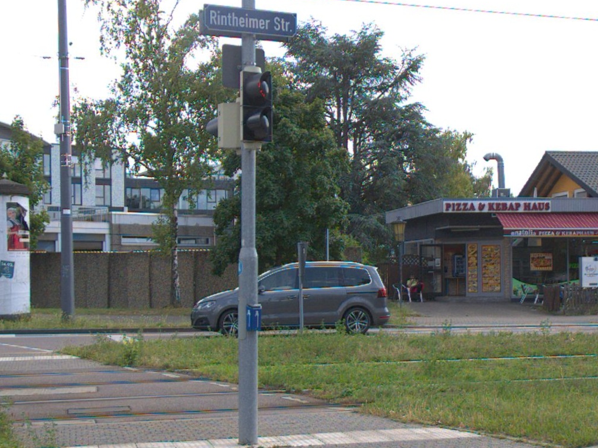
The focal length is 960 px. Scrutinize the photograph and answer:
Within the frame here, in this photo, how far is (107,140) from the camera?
119 feet

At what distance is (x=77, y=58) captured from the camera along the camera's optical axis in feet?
88.6

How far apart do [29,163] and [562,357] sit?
31.0 metres

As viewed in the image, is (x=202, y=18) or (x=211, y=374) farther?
(x=211, y=374)

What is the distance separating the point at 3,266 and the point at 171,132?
27.4 feet

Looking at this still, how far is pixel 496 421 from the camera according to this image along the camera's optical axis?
8442mm

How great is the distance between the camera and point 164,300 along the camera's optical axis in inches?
1605

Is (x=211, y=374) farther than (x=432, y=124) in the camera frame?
No

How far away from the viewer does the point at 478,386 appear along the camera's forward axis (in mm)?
11510

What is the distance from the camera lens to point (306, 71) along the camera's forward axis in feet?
226

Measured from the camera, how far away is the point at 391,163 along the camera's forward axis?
6098 centimetres

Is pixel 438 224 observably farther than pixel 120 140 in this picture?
Yes

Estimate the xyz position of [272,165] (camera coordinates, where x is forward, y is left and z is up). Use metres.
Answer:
(33.04, 0.91, 1.91)

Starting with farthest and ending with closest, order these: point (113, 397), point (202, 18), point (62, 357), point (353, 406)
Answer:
point (62, 357) → point (113, 397) → point (353, 406) → point (202, 18)

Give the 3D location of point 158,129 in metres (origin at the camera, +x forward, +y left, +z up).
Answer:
(36.71, 5.27, 3.38)

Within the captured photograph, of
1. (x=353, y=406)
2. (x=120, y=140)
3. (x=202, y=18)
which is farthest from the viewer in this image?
(x=120, y=140)

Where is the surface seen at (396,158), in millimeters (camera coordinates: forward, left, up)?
(63847, -6531, 4174)

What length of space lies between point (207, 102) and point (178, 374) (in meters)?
23.2

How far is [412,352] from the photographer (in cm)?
1614

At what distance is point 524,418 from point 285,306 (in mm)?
14145

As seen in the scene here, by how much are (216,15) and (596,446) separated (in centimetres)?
452

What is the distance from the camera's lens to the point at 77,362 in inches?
625

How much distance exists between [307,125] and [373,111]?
28.6 metres
